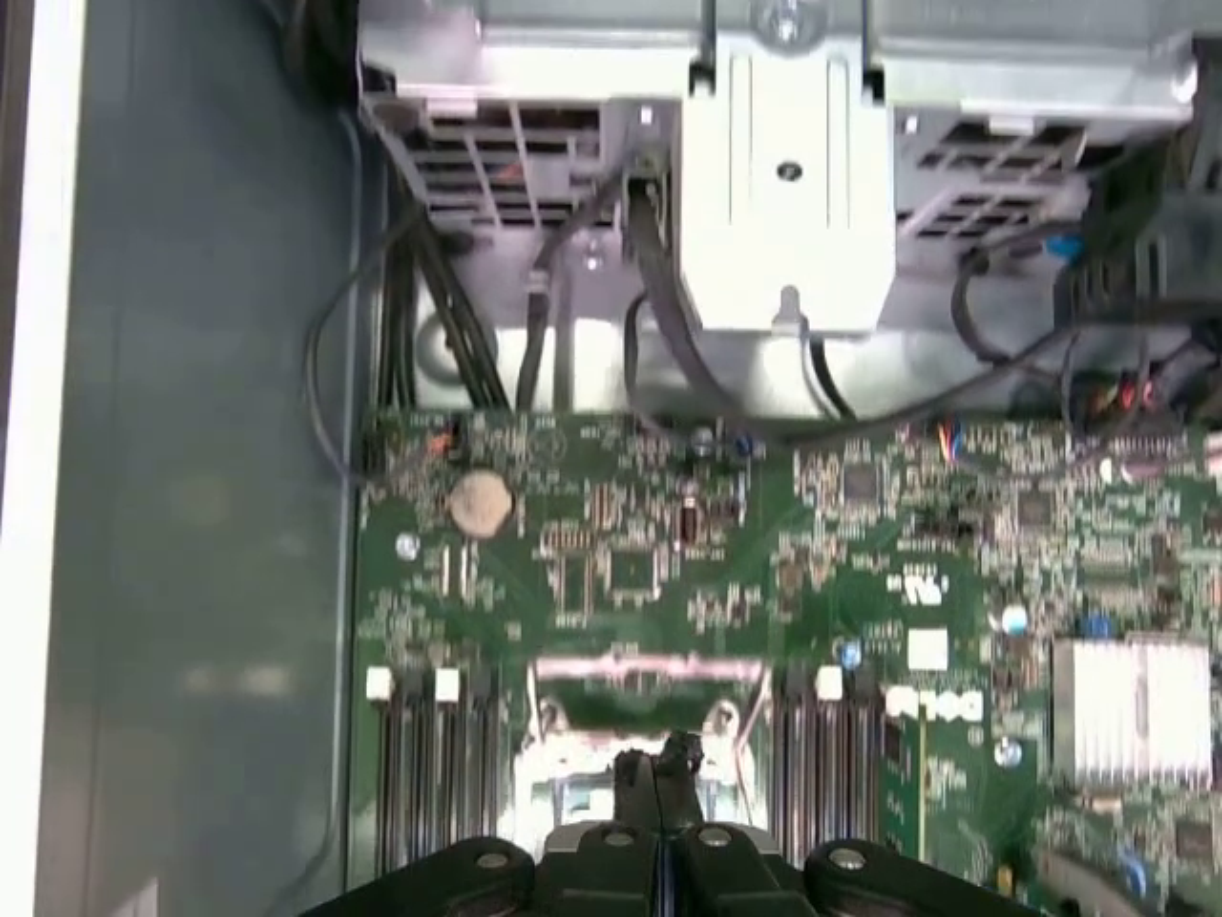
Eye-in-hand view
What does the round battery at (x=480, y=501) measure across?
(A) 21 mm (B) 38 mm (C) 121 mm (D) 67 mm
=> A
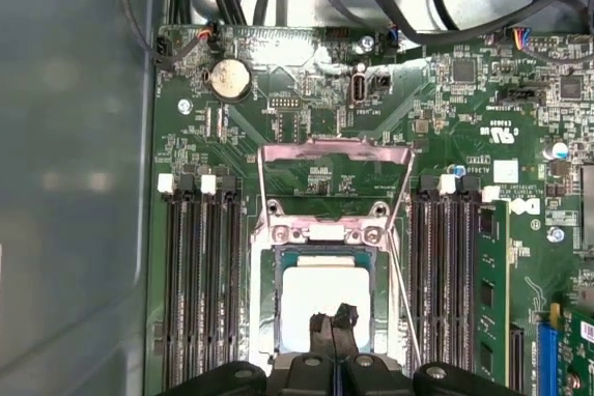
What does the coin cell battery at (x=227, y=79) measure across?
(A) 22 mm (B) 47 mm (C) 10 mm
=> A
